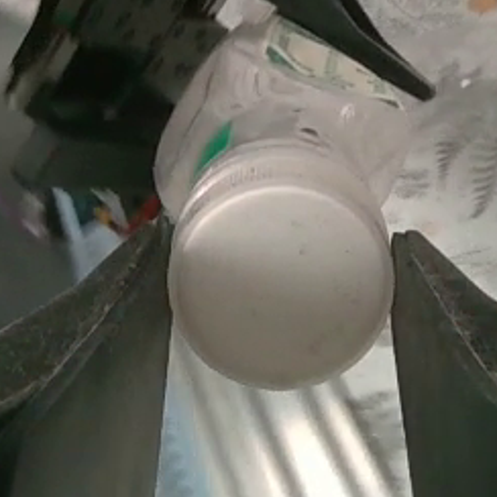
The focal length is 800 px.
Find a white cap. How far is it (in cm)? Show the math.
Position in the image: (280, 263)
Edge pixels: (281, 141), (281, 388)
Span in pixels = 388 - 141 = 247 px
True span ≈ 4.4 cm
Depth = focal length × true span / span in pixels = 800 × 4.4 / 247 = 14.3 cm
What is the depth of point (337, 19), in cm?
26.0
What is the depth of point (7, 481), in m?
0.062
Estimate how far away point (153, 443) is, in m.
0.123
